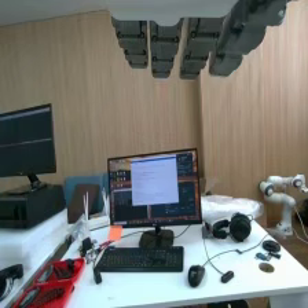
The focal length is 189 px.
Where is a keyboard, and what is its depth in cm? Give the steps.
Location: (138, 259)
Endpoints: (99, 260), (182, 259)
Span in the image = √((182 - 99)² + (260 - 259)²) = 83 px
Real span ≈ 42.6 cm
Depth = focal length · real span / span in the image = 189 · 42.6 / 83 = 97.0 cm
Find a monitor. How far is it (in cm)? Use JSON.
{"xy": [154, 186], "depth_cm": 108.9}
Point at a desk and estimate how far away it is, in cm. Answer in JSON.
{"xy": [154, 282], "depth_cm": 82.0}
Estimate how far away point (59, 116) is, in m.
2.711
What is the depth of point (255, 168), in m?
2.504
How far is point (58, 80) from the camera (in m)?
2.692
